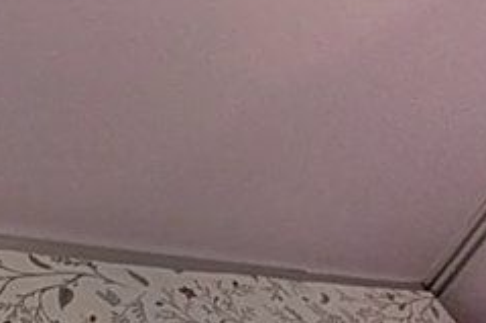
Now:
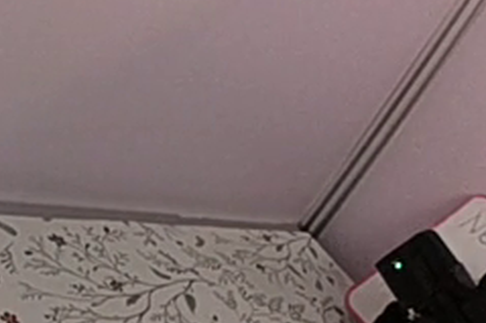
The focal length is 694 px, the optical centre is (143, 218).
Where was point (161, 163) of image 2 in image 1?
[291, 220]
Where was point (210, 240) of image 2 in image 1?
[335, 297]
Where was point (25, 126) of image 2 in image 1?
[161, 181]
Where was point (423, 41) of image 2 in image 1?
out of view
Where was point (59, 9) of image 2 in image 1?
[199, 70]
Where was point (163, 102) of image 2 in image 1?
[296, 161]
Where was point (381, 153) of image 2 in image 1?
out of view
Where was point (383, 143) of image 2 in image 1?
out of view
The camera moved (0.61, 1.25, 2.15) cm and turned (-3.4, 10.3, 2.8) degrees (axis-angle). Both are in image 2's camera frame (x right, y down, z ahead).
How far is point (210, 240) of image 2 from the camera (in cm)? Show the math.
Match in image 1: (335, 297)
Lens distortion: too large to triangulate
Depth by eye ~ 86.7 cm
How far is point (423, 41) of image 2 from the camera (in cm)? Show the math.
Match in image 1: out of view, so can't triangulate
Depth by eye ~ 94.0 cm
